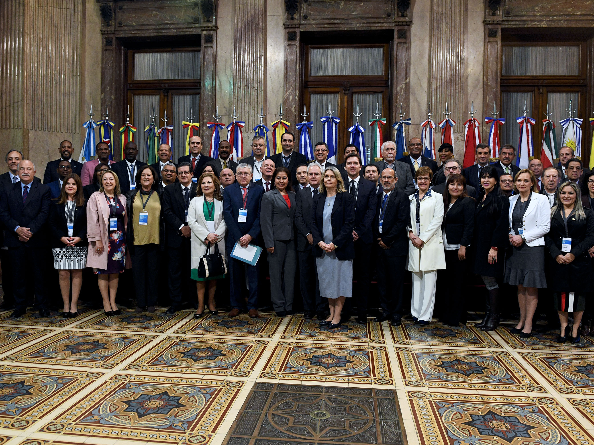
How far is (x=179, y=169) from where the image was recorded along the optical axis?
606cm

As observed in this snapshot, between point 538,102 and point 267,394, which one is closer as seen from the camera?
point 267,394

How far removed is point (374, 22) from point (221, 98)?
11.0ft

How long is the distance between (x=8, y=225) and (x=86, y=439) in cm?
373

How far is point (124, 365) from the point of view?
13.1ft

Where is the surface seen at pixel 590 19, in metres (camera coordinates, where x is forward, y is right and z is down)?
(9.00, 5.52, -3.83)

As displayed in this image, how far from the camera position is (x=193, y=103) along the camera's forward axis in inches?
403

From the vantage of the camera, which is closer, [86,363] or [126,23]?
[86,363]

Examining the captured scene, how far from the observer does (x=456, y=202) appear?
541cm

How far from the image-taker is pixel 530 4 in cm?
910

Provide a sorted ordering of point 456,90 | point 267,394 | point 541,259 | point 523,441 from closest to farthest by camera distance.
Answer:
point 523,441, point 267,394, point 541,259, point 456,90

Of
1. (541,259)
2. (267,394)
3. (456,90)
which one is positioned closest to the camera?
(267,394)

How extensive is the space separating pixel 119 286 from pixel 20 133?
4389 millimetres

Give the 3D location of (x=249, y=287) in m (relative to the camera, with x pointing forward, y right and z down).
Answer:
(5.75, -0.58, 0.79)

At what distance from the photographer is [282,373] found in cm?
386

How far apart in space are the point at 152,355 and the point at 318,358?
149 centimetres

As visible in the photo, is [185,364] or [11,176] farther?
[11,176]

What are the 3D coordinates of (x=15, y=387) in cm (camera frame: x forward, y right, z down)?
(352, -210, 123)

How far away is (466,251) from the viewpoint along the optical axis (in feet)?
18.0

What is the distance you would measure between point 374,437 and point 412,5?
860 cm

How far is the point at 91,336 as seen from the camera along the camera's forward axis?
16.0 ft

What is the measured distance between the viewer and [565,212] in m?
4.95

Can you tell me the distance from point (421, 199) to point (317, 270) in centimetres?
145
